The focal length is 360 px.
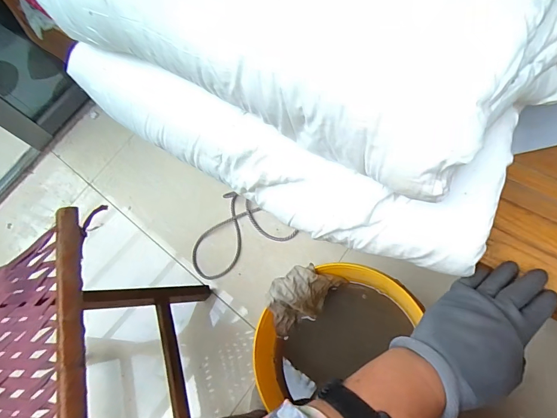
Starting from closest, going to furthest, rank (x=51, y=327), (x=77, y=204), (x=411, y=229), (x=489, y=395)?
1. (x=489, y=395)
2. (x=411, y=229)
3. (x=51, y=327)
4. (x=77, y=204)

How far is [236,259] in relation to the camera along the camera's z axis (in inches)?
34.32

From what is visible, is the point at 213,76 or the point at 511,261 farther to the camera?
the point at 511,261

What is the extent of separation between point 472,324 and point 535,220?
184 millimetres

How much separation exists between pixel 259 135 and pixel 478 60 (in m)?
0.22

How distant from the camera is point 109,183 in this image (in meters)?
1.08

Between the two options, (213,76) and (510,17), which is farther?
(213,76)

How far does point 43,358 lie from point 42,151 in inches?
38.23

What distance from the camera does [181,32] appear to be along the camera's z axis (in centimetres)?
32.8

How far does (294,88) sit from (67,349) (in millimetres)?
386

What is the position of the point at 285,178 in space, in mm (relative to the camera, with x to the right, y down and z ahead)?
(8, -35, 401)

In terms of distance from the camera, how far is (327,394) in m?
0.29

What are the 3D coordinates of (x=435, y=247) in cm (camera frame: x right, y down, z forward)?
(15.4, 3.8, 35.0)

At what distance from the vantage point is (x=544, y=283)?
362 mm

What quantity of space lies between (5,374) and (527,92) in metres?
0.66

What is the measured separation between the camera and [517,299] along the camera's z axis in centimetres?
34.4

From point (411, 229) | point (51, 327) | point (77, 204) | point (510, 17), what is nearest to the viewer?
point (510, 17)

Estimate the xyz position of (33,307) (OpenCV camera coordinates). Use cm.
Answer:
(-32.1, 12.9, 46.6)

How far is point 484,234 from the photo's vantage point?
329mm

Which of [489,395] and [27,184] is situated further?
[27,184]

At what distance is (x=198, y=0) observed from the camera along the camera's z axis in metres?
0.32

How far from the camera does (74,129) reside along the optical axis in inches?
46.30

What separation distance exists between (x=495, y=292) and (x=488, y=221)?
0.08 meters
